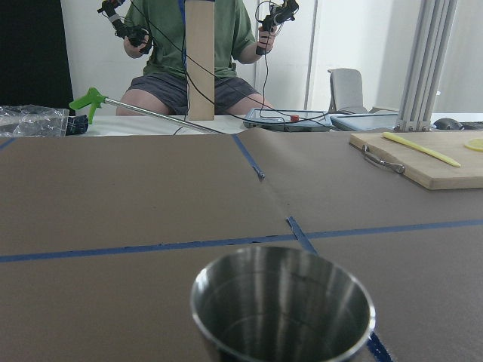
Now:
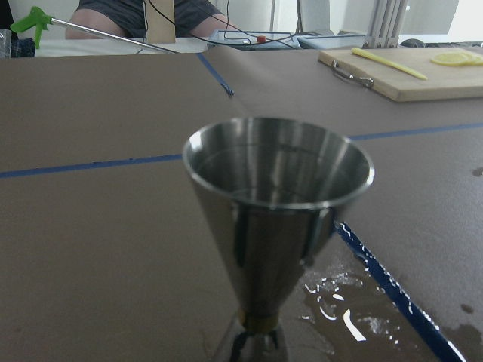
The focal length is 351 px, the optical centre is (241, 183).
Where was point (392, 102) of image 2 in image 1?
[425, 190]
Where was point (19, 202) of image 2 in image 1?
[50, 287]
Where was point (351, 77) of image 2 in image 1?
[382, 162]
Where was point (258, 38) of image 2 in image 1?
[292, 117]
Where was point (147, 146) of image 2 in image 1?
[177, 231]
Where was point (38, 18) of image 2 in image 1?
[93, 97]
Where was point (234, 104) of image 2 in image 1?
[264, 188]
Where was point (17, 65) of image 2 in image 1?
[70, 143]
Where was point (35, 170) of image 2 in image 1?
[70, 252]
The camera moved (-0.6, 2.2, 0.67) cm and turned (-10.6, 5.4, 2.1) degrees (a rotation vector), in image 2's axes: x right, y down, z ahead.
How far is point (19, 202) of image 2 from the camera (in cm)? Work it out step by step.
Match in image 1: (50, 287)
Lens distortion: small
Corrected for the turn = (50, 287) rotated by (10.6, -5.4, -2.1) degrees = (16, 231)
Shift in y = 231 - 202 = 29 px
Pixels from centre = 231 - 183 = 48 px
Depth = (focal length · move down - pixels from centre · move ahead) / shift = (351 · 2.2 - 48 · 0.67) / 29 = (772.2 - 32.16) / 29 = 740.04 / 29 = 25.5 cm
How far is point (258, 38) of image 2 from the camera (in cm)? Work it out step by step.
Match in image 1: (292, 117)
Lens distortion: small
Corrected for the turn = (292, 117) rotated by (10.6, -5.4, -2.1) degrees = (257, 46)
Shift in y = 46 - 38 = 8 px, too small to triangulate
Estimated depth ≈ 110.8 cm
